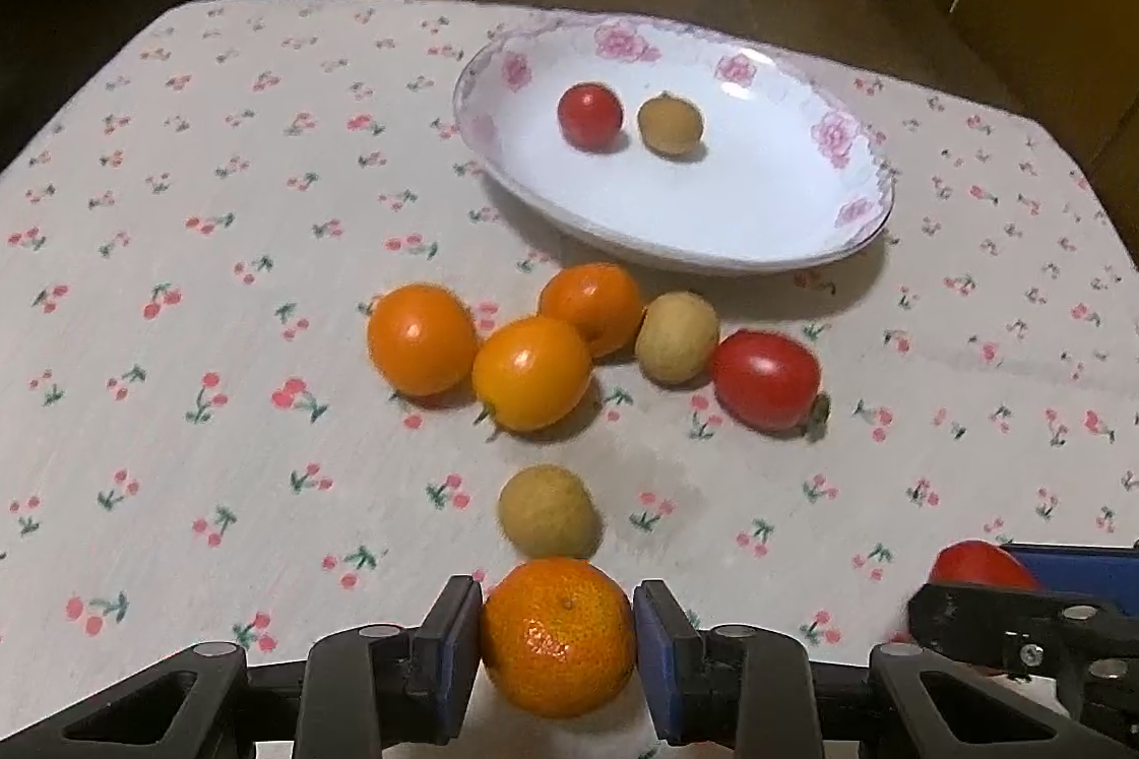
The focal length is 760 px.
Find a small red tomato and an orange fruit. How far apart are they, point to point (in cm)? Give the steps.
Small red tomato: at (590, 110), depth ≈ 30.2 cm
Orange fruit: at (556, 628), depth ≈ 14.1 cm
Offset across the image ≈ 17.1 cm
Depth offset = 30.2 - 14.1 = 16.1 cm
Straight-line distance = √(offset across the image² + depth offset²) = √(17.1² + 16.1²) = 23.5 cm
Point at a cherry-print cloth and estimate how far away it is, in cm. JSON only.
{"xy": [127, 436], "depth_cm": 21.2}
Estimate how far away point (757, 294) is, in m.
0.29
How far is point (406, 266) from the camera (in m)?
0.27
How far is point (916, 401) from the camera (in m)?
0.27
